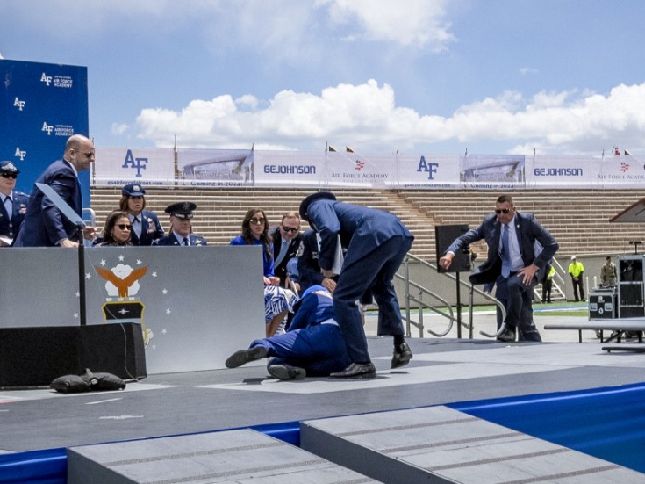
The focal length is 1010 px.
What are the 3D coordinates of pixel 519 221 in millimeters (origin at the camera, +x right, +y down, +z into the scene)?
(2001, -205, 10298)

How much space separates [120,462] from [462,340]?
7.53 m

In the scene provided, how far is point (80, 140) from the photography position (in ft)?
24.9

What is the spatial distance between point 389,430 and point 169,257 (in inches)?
172

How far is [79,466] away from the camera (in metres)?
3.49

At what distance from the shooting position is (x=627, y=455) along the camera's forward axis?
199 inches

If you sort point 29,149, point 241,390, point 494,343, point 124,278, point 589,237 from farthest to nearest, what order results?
point 589,237
point 29,149
point 494,343
point 124,278
point 241,390

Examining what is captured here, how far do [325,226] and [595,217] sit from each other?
3452 centimetres

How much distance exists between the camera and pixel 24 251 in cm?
749

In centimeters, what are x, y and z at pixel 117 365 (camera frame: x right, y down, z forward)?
(-143, 86, 708)

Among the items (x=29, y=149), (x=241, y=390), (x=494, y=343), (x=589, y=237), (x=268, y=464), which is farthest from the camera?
(x=589, y=237)

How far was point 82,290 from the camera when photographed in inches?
253

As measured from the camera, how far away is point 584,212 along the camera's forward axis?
3949 centimetres

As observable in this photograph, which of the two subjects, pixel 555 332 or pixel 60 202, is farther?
pixel 555 332

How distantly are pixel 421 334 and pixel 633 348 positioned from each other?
6397 millimetres

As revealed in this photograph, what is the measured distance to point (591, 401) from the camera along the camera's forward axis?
4912 mm

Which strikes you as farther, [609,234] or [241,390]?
[609,234]

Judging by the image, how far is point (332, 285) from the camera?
7109 mm

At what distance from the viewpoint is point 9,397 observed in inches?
250

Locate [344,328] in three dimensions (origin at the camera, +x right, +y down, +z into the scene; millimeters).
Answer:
(145, 568, 6687)

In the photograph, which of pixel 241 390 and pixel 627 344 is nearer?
pixel 241 390

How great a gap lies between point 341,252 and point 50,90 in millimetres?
10121

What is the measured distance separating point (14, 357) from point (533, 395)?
12.4ft
